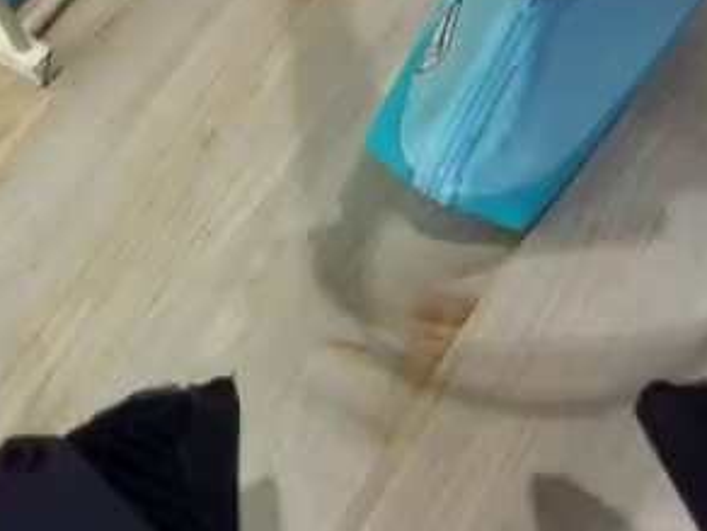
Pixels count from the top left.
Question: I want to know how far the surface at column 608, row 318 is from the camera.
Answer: Somewhere near 37.2 cm.

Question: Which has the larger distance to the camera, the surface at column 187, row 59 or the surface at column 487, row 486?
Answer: I think the surface at column 187, row 59.

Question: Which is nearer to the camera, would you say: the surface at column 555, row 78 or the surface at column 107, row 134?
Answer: the surface at column 555, row 78

